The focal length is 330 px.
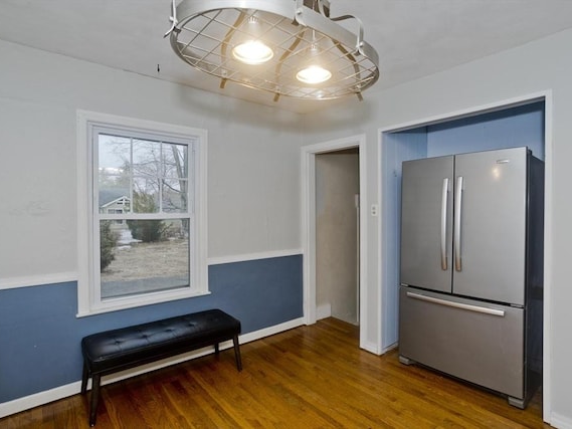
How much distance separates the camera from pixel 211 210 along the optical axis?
3.13 meters

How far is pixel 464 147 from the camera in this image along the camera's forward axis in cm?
312

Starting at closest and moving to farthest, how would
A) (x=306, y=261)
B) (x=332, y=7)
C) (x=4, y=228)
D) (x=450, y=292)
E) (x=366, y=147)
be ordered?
(x=332, y=7) → (x=4, y=228) → (x=450, y=292) → (x=366, y=147) → (x=306, y=261)

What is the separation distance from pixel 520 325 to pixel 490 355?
1.04ft

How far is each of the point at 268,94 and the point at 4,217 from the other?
227 centimetres

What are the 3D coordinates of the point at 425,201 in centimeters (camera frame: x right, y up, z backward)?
(114, 11, -274)

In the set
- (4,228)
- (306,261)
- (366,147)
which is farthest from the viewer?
(306,261)

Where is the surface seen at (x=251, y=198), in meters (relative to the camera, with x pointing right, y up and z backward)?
(-0.35, 0.17, -3.42)

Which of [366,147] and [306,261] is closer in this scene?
[366,147]

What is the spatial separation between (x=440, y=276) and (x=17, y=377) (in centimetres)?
310

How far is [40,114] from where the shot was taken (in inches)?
89.6

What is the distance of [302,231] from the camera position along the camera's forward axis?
3856mm

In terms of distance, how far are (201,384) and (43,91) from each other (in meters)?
2.42

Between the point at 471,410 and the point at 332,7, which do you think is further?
the point at 471,410

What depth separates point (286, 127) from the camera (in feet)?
12.1

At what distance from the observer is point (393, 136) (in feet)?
10.3

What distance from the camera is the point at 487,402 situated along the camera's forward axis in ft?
7.77

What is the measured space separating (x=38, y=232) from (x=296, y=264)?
95.2 inches

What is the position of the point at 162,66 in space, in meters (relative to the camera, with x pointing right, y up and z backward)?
(-0.95, 1.14, -2.57)

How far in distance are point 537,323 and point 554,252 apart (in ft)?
2.09

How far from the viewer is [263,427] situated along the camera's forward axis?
83.2 inches

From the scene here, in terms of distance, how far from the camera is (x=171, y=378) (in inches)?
106

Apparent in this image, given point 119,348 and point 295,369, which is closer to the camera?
point 119,348
